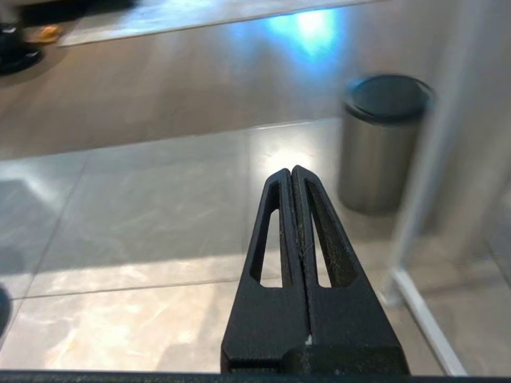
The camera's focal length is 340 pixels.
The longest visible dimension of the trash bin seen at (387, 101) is 14 inches.
